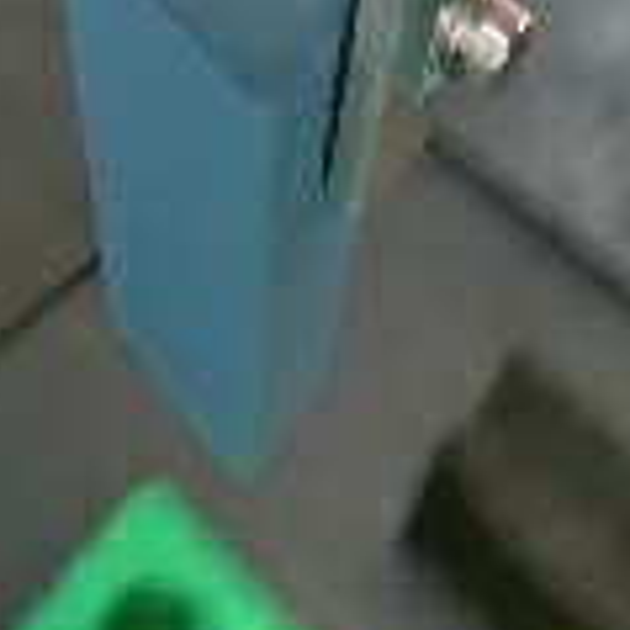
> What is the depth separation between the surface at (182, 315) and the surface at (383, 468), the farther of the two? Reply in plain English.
Relative to the camera, the surface at (383, 468) is deeper than the surface at (182, 315) by 29 cm.
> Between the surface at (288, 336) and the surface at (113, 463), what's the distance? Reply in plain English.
In the real scene, the surface at (288, 336) and the surface at (113, 463) are separated by 28 cm, point to point.
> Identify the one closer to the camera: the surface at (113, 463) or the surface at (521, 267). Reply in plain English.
Between the surface at (113, 463) and the surface at (521, 267), the one that comes first in depth is the surface at (113, 463).
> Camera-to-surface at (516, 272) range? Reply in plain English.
The surface at (516, 272) has a depth from the camera of 57 cm.
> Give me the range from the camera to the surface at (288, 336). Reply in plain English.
The distance from the camera to the surface at (288, 336) is 17 cm.
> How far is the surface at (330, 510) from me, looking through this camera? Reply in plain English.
In camera coordinates, the surface at (330, 510) has a depth of 44 cm.
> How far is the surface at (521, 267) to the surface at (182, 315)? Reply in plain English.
The vector from the surface at (521, 267) to the surface at (182, 315) has a length of 43 cm.
